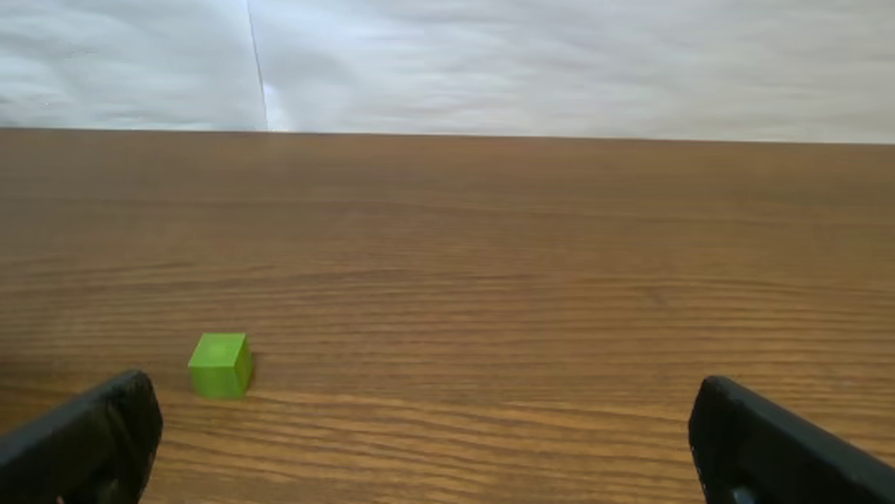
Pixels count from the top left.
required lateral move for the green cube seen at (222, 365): left
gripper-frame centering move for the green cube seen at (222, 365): left by 11.6 centimeters, down by 13.5 centimeters
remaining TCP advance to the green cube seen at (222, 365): 16.1 centimeters
